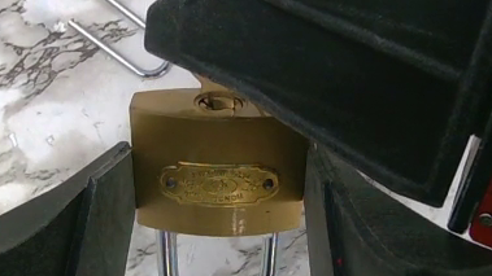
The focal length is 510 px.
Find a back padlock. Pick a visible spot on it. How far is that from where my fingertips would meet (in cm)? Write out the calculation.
Where the fingertips would meet: at (220, 153), depth ≈ 14.9 cm
Back padlock: at (218, 166), depth ≈ 13.3 cm
Forward = object depth - fingertip depth = 13.3 - 14.9 = -1.6 cm
Right of the fingertips ≈ 0.0 cm
Down from the fingertips ≈ 0.2 cm
Distance = √(forward² + right² + down²) = √((-1.6)² + 0.0² + 0.2²) = 1.6 cm
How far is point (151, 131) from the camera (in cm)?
13.2
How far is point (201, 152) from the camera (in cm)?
13.2
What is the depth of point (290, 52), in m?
0.109
